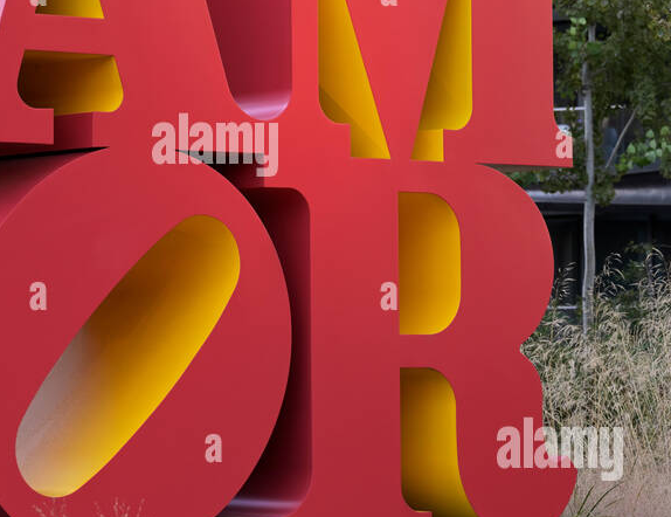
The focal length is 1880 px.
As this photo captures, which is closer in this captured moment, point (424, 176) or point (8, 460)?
point (8, 460)

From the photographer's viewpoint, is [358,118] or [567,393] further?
[567,393]

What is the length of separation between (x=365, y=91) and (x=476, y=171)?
0.71 m

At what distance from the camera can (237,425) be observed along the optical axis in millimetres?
7675

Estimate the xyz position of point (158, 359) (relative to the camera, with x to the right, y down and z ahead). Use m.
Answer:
(-0.74, 0.42, 7.82)

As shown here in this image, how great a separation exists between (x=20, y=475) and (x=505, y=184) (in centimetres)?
295

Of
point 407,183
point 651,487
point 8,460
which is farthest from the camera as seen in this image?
point 651,487

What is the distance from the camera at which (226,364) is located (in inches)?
300

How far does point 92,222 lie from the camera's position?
288 inches

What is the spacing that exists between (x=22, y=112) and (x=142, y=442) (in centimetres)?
138

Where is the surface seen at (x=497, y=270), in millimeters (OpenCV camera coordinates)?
(743, 55, 8720)

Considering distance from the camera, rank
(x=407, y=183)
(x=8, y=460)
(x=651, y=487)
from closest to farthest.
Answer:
1. (x=8, y=460)
2. (x=407, y=183)
3. (x=651, y=487)

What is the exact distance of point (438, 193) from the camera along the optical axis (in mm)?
8574

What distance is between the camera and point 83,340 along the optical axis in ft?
26.1

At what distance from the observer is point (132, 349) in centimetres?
789

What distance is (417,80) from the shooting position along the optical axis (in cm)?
857

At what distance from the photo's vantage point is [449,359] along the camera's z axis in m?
8.48

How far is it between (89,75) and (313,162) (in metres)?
1.08

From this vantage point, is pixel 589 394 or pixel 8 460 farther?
pixel 589 394

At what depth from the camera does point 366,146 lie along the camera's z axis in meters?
8.47

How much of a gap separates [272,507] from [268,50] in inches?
77.7

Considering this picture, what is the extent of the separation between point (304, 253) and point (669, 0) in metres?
11.1

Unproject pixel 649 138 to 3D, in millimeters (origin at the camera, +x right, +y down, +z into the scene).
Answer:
(3184, -1222, 19324)
